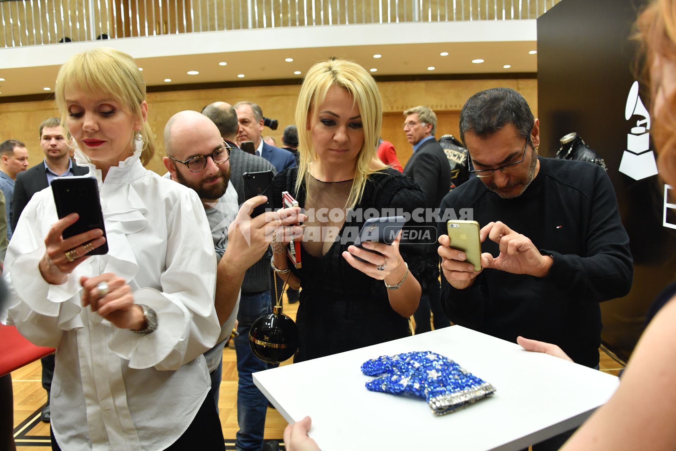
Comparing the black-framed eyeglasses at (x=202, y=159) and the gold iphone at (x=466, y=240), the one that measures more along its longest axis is the black-framed eyeglasses.
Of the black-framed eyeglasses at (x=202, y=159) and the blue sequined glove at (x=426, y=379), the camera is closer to the blue sequined glove.
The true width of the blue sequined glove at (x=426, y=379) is 10 cm.
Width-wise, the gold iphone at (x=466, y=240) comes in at 6 cm.
